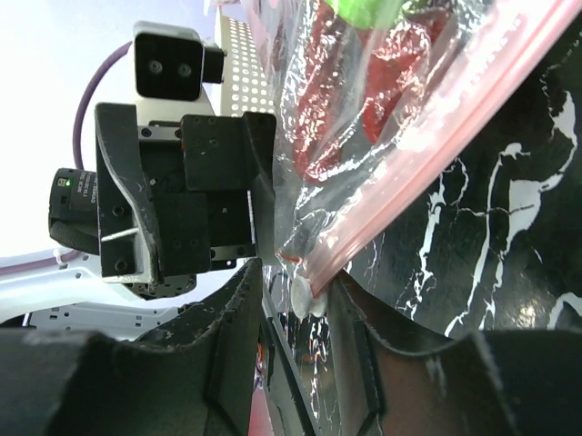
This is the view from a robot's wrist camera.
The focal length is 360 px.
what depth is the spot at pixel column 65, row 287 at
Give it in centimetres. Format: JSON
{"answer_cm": 34.1}

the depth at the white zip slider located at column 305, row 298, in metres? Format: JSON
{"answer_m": 0.138}

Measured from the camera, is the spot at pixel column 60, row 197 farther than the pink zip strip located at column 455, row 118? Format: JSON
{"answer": true}

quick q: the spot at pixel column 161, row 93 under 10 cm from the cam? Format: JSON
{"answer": false}

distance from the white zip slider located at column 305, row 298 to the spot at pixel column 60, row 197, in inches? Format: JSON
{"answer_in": 8.3}

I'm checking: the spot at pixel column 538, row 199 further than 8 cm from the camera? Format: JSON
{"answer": true}

